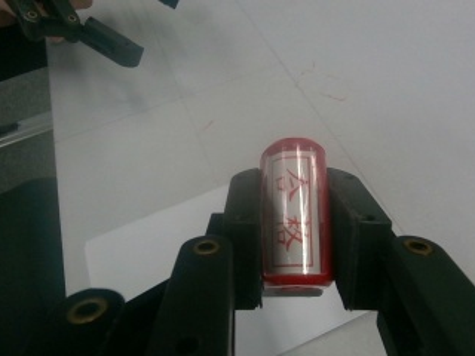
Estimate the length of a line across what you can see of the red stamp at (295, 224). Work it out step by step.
Physical span ≈ 4.3 cm
Edges: (292, 138), (298, 285)
Apparent span = sqrt((298 - 292)^2 + (285 - 138)^2) = 147 px
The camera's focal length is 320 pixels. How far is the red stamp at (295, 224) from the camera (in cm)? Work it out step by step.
Distance from the camera = focal length * physical span / apparent span = 320 * 4.3 / 147 = 9.4 cm
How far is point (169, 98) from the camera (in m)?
0.272
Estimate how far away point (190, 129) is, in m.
0.252
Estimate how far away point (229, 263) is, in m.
0.066
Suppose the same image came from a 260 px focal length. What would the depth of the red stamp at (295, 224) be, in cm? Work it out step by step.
Distance from the camera = focal length * physical span / apparent span = 260 * 4.3 / 147 = 7.6 cm
